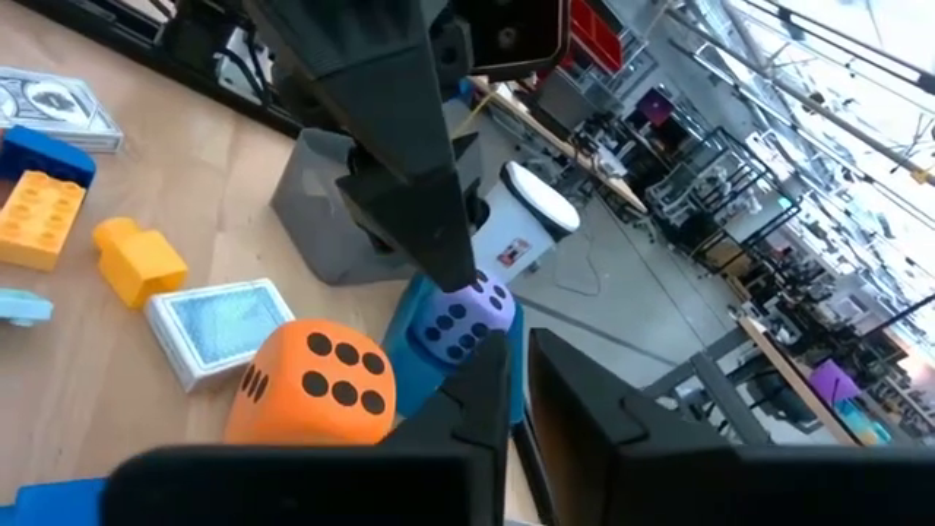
Tell me: right or left, which direction moves the gripper toward the blue brick seen at 34,151?
left

Answer right or left: which side of the orange plastic wedge-shaped brick seen at 44,203 is the gripper on in the image?
right

